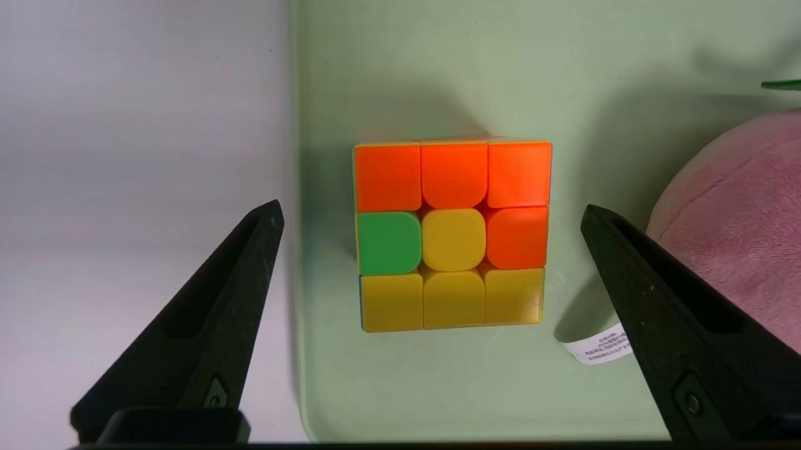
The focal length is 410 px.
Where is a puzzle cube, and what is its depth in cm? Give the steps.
Pixel: (453, 240)
Endpoints: (357, 238), (547, 230)
Size in the image = √((547 − 357)² + (238 − 230)²) = 190 px
Actual size ≈ 5.6 cm
Distance = focal length × actual size / size in the image = 410 × 5.6 / 190 = 12.1 cm
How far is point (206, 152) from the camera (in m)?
0.163
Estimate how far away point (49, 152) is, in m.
0.159
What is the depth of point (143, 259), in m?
0.171
